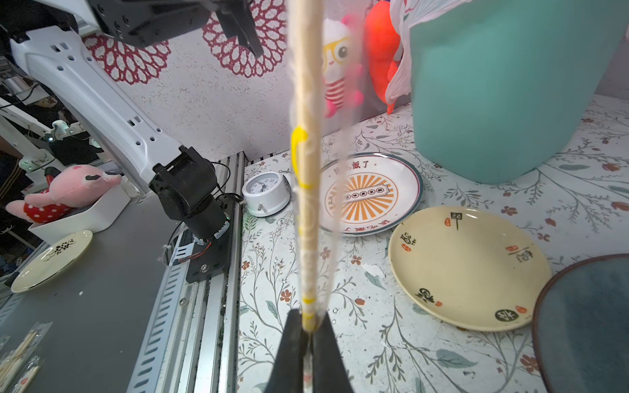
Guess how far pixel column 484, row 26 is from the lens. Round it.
Approximately 24 centimeters.
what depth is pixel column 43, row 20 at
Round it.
Approximately 25 centimeters.
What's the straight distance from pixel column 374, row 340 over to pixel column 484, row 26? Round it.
Approximately 33 centimeters.
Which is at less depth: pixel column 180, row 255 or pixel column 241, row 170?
Pixel column 180, row 255.
